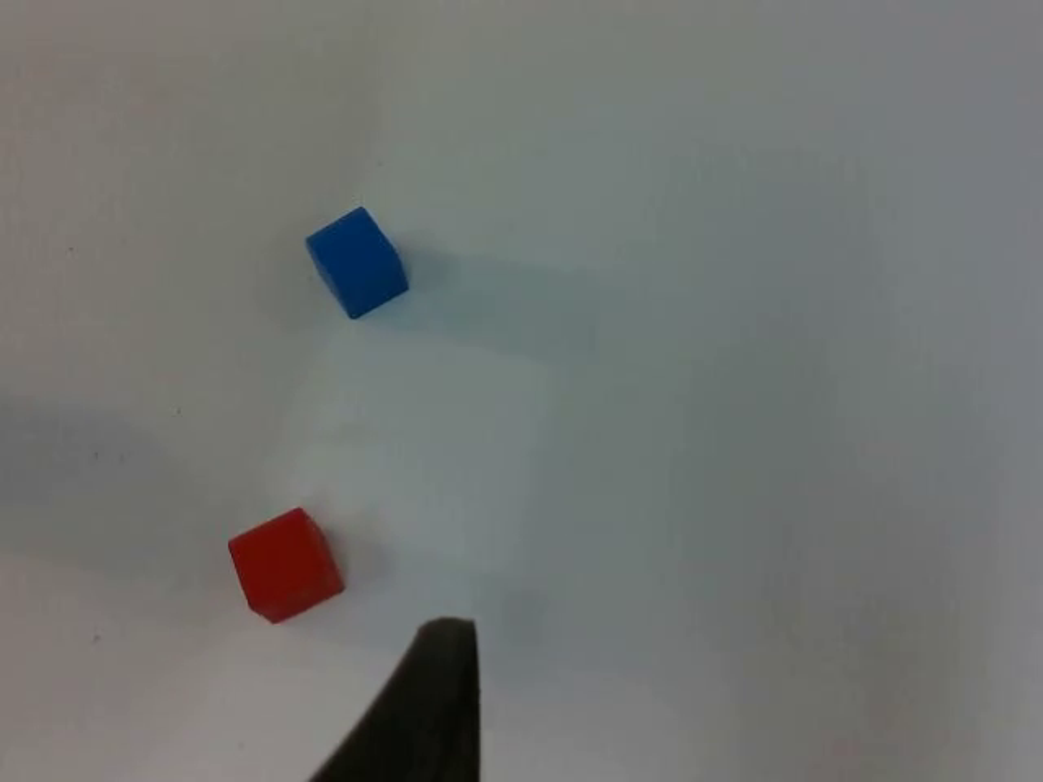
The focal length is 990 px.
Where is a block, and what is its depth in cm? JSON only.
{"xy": [284, 562], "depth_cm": 36.0}
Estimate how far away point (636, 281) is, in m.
0.422
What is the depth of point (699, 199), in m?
0.434
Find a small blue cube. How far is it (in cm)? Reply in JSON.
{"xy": [356, 259], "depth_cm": 40.1}
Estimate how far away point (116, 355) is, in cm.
42.7
